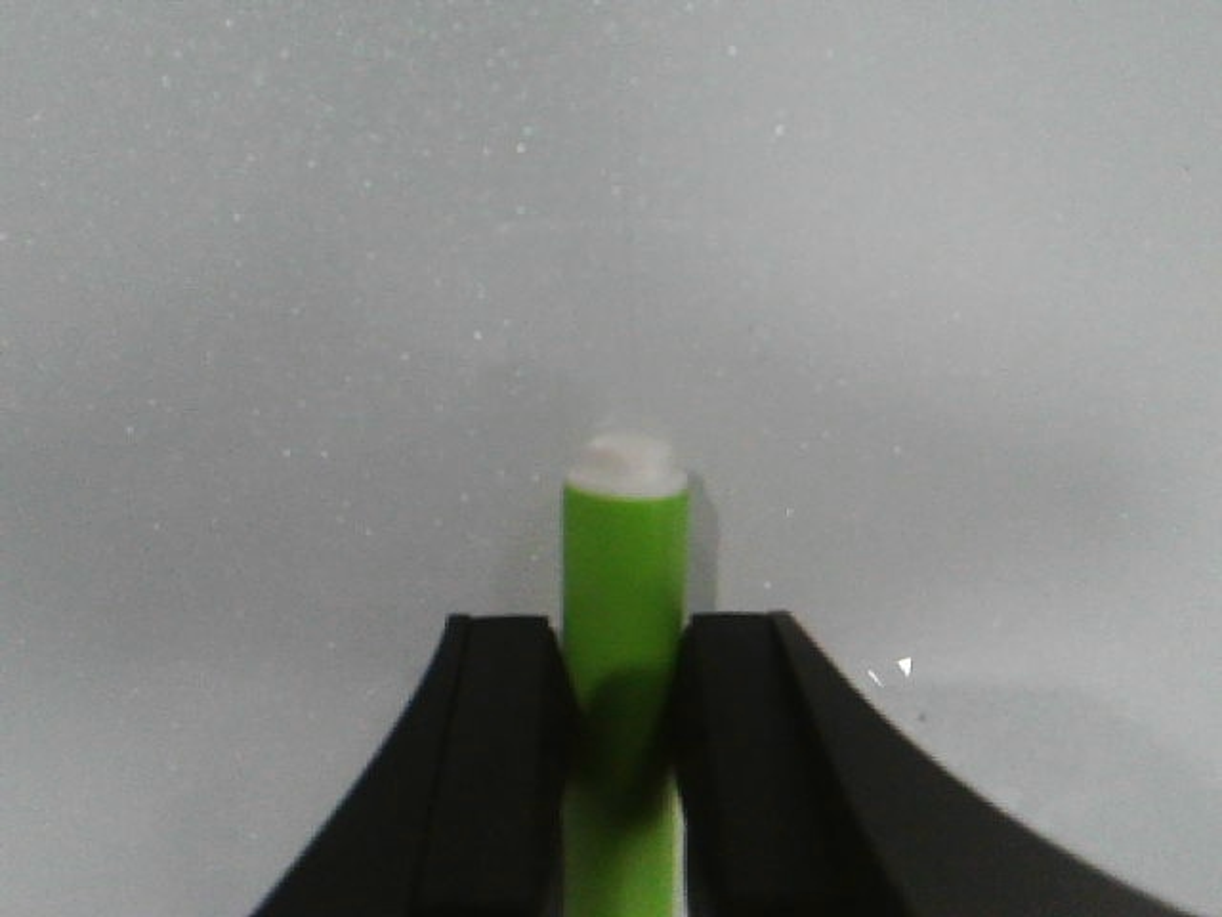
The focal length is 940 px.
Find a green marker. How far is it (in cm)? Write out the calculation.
Location: (625, 488)
Endpoints: (571, 675), (671, 675)
Size in the image = 671 - 571 = 100 px
Actual size: about 1.2 cm
Depth = focal length * actual size / size in the image = 940 * 1.2 / 100 = 11.3 cm
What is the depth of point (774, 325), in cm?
11.8
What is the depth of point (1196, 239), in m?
0.114
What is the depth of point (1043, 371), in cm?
11.7
